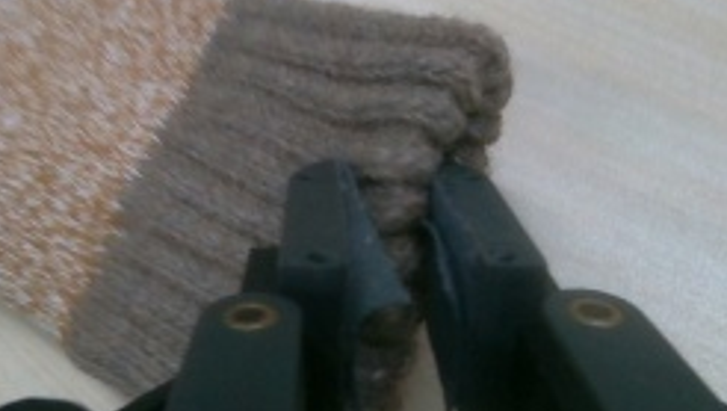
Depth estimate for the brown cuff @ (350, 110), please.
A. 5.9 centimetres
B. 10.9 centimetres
B.
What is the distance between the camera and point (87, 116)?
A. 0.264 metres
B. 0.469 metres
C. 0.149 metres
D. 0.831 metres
C.
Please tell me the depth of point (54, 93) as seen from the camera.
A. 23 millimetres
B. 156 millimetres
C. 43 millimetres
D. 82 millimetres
B.
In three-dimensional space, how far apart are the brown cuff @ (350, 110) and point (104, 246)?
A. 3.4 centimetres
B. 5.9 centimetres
B.
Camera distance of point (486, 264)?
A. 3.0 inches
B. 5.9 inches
A.
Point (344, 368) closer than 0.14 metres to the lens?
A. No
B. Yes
B.
